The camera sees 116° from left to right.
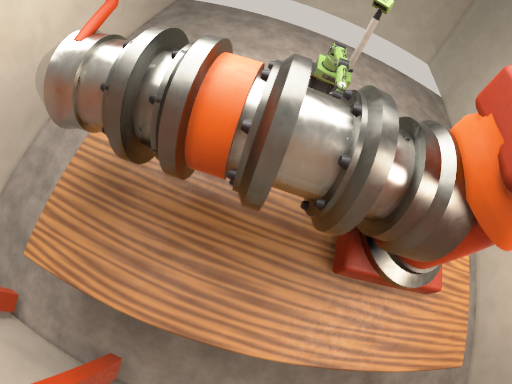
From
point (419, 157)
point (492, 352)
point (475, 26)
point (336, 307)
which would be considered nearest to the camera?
point (419, 157)

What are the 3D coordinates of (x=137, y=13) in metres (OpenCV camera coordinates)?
(-1.874, -2.822, 2.990)

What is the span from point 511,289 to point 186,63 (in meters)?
3.787

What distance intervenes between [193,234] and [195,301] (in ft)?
1.111

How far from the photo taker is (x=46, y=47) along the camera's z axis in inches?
67.69

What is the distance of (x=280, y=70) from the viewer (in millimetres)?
688

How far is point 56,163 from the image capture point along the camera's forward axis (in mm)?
2031

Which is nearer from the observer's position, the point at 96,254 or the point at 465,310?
the point at 96,254

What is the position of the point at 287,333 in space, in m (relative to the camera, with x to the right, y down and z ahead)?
(0.156, 0.701, 1.112)

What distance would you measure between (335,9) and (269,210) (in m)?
5.681

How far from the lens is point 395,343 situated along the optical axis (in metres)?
1.158

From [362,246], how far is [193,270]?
86.9 cm

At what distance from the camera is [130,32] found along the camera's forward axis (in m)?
3.093

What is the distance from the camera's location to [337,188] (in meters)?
0.727

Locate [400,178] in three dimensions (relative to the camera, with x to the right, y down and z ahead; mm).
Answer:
(482, -45, 748)

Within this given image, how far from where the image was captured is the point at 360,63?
3.845m

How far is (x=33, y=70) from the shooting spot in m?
1.692

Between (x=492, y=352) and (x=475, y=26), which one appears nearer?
(x=492, y=352)

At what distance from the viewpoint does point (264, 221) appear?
53.29 inches

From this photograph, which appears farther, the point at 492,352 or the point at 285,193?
the point at 492,352

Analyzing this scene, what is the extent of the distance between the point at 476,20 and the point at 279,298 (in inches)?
249.97

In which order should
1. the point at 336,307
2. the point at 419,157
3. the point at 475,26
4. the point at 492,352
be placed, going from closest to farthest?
the point at 419,157 → the point at 336,307 → the point at 492,352 → the point at 475,26

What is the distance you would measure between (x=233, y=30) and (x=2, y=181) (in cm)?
389.1
